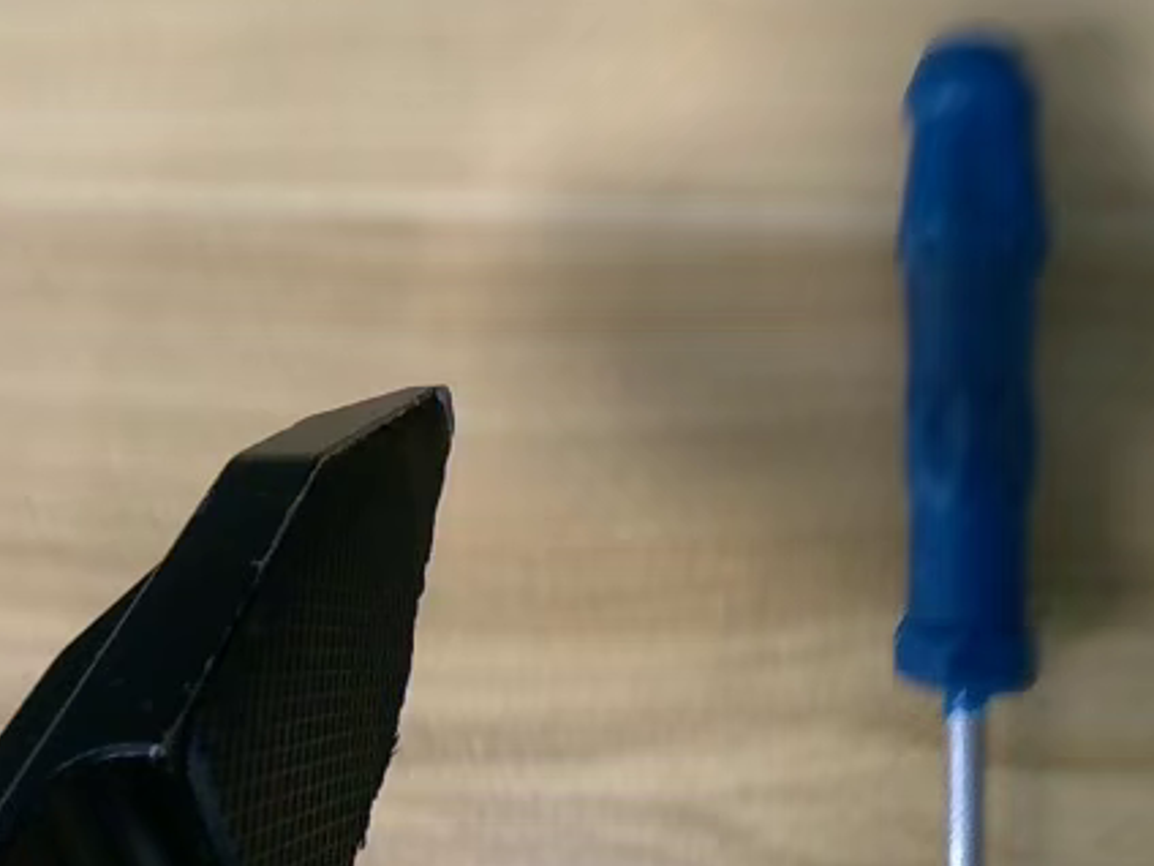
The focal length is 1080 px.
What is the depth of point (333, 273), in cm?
16.2
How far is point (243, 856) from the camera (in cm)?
6.2
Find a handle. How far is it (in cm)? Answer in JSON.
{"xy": [970, 377], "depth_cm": 13.6}
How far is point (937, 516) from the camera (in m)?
0.135
